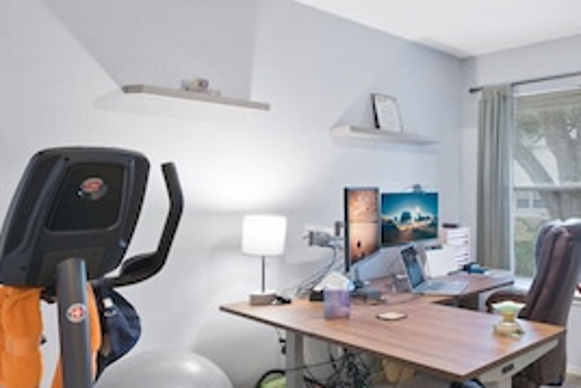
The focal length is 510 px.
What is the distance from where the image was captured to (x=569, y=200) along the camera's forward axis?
3453mm

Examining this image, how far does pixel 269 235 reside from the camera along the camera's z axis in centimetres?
284

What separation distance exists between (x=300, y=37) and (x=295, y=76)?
25 cm

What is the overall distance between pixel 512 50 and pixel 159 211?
2.80m

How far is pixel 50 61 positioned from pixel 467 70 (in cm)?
291

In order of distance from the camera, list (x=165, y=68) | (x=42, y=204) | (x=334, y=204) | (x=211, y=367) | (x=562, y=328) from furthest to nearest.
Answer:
(x=334, y=204) > (x=165, y=68) > (x=211, y=367) > (x=562, y=328) > (x=42, y=204)

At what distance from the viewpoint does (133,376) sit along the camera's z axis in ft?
7.54

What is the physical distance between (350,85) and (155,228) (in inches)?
60.1

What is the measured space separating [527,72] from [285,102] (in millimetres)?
1900

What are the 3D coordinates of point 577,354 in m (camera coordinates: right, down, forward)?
(2.07, 1.18, 3.26)

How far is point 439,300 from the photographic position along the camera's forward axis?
2.71 meters

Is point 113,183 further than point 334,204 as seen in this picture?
No

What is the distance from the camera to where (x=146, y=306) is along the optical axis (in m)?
2.82

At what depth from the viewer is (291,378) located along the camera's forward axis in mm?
2725

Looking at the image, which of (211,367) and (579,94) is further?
(579,94)

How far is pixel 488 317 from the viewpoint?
2218mm

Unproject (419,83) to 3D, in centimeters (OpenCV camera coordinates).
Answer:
(104, -87, 388)

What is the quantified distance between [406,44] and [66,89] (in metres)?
2.25

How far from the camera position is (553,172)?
11.7 feet

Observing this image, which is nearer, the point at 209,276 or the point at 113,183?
the point at 113,183

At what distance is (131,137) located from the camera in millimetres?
2797

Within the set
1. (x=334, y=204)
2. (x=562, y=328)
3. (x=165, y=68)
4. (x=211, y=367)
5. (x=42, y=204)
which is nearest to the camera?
(x=42, y=204)

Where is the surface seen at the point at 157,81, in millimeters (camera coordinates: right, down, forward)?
(-582, -561, 2862)
